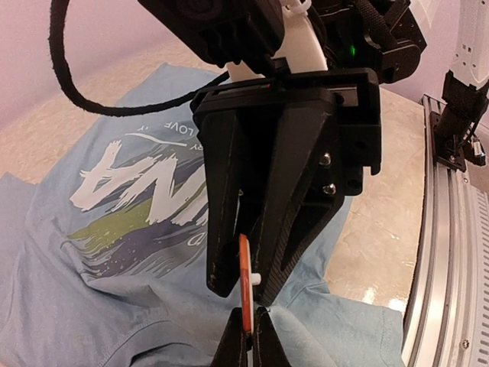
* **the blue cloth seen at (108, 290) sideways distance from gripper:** 4.8 inches to the left
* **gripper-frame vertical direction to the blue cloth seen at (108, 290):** down
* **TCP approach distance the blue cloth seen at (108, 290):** 3.1 inches
